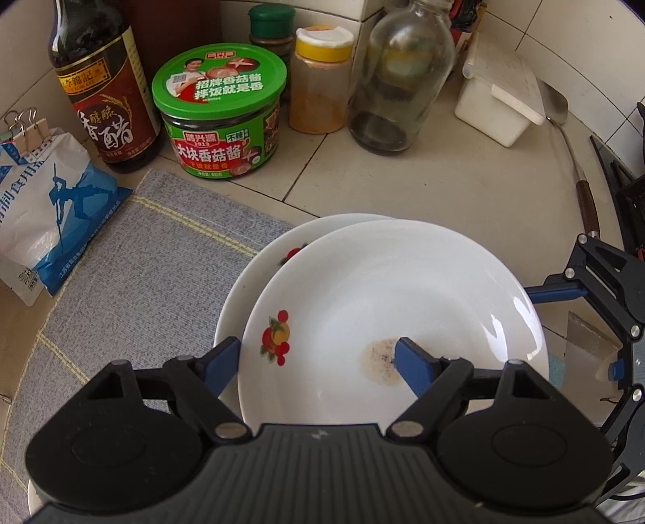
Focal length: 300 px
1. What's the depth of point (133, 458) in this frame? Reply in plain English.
Roughly 4.4 cm from the viewpoint.
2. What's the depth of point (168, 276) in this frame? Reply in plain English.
Roughly 19.8 cm from the viewpoint.
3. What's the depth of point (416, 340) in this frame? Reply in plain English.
Roughly 17.0 cm from the viewpoint.
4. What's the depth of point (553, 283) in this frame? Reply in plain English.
Roughly 15.0 cm from the viewpoint.
